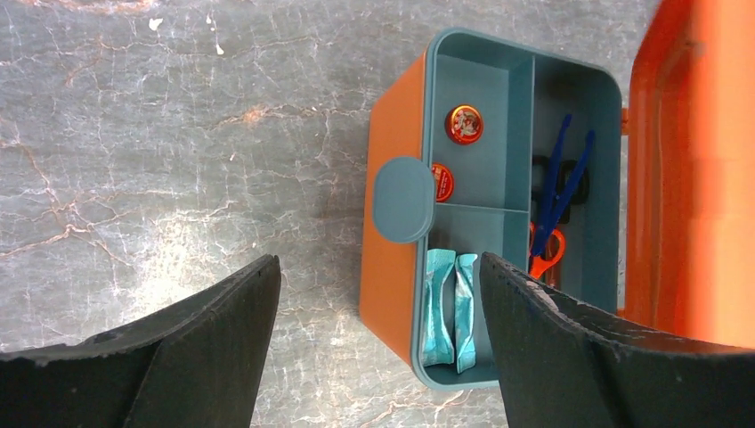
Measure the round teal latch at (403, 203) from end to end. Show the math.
Real span ≈ 4.8 cm
Edge pixels: (403, 156), (403, 243)
Apparent span = 243 - 156 = 87 px
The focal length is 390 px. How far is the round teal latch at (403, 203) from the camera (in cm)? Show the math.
Depth = focal length × real span / apparent span = 390 × 4.8 / 87 = 21.5 cm
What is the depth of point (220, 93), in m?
0.304
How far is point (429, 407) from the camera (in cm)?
35.7
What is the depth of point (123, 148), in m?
0.280
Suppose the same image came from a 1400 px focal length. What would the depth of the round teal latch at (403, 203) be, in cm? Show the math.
Depth = focal length × real span / apparent span = 1400 × 4.8 / 87 = 77.2 cm
